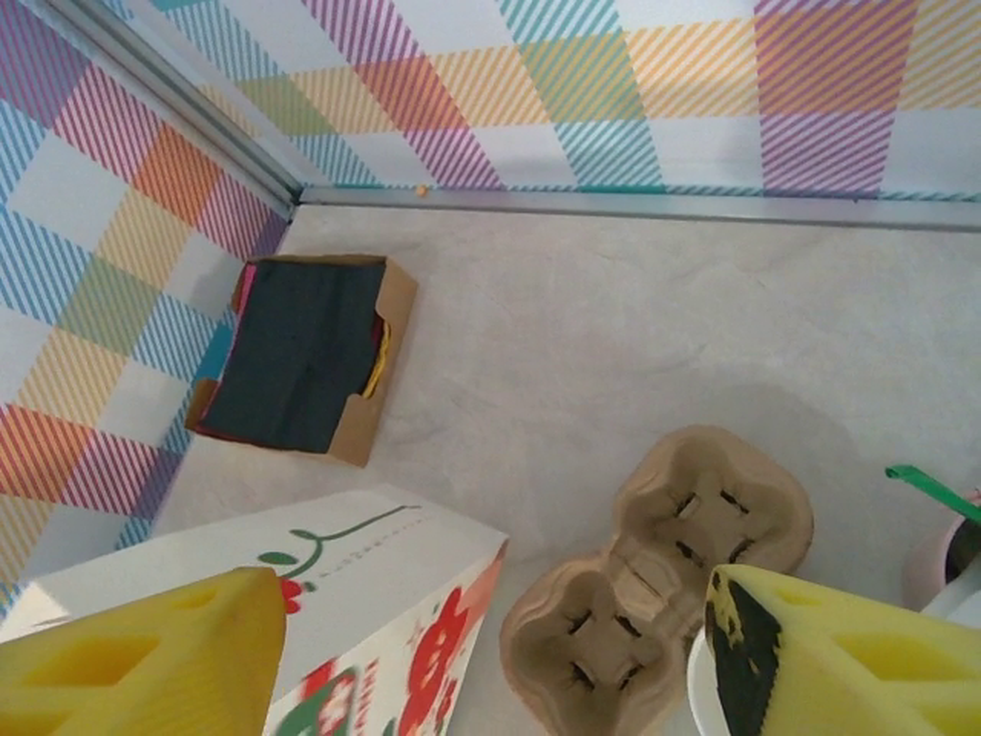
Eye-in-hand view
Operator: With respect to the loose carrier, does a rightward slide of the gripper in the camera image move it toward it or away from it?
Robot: toward it
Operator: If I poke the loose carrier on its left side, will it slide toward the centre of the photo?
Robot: no
